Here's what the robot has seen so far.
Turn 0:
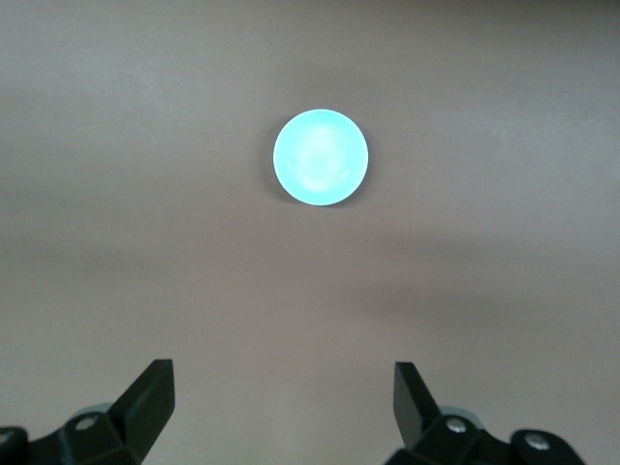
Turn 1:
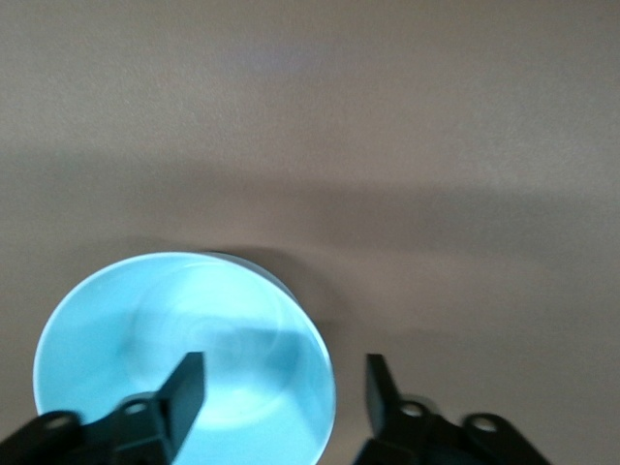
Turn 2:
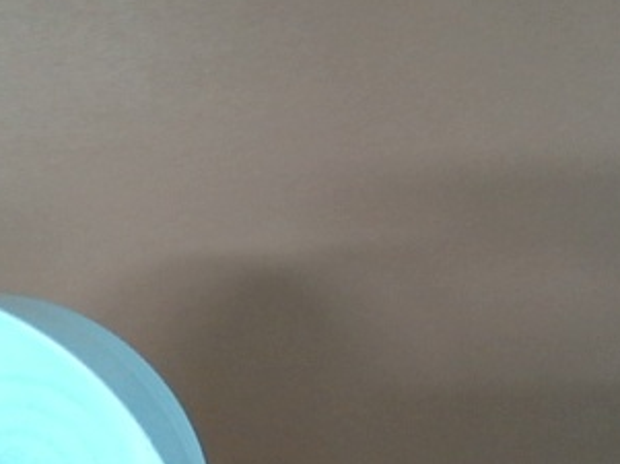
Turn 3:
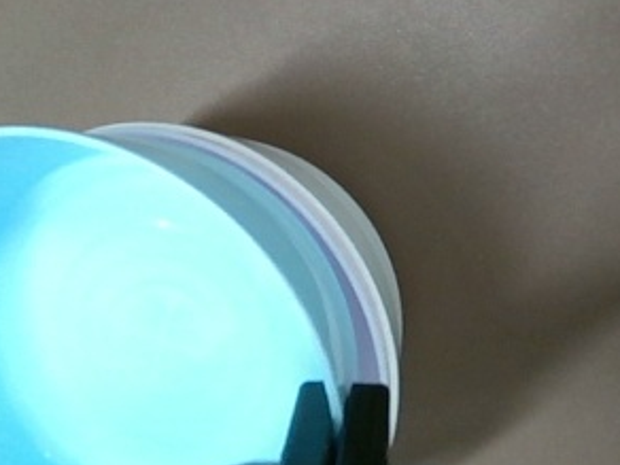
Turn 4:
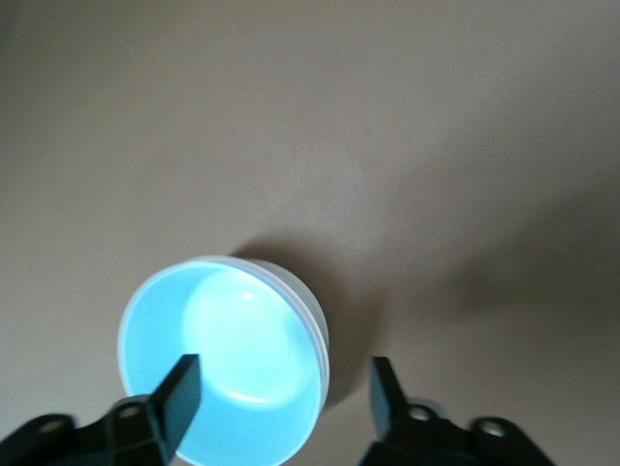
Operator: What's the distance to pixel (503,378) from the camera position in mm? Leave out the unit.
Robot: 215
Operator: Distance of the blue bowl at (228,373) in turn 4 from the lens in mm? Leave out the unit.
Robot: 243
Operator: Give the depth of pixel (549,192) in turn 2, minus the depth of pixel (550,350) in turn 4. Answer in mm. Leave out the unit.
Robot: 71
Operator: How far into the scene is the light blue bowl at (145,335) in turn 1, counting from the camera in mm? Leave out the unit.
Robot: 182
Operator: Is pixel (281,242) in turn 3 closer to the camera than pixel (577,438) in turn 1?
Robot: Yes.
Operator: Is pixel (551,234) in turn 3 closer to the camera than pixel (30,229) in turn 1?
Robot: No.
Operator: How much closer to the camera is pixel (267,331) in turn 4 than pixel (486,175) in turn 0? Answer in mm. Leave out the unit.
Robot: 290
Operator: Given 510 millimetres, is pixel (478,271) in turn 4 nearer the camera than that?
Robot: Yes.
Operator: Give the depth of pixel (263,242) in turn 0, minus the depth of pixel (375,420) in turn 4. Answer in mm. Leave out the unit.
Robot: 407
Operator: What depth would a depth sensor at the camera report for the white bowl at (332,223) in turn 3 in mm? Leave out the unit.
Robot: 186
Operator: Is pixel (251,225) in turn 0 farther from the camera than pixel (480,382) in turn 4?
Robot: Yes.
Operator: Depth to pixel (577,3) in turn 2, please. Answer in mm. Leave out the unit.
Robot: 270
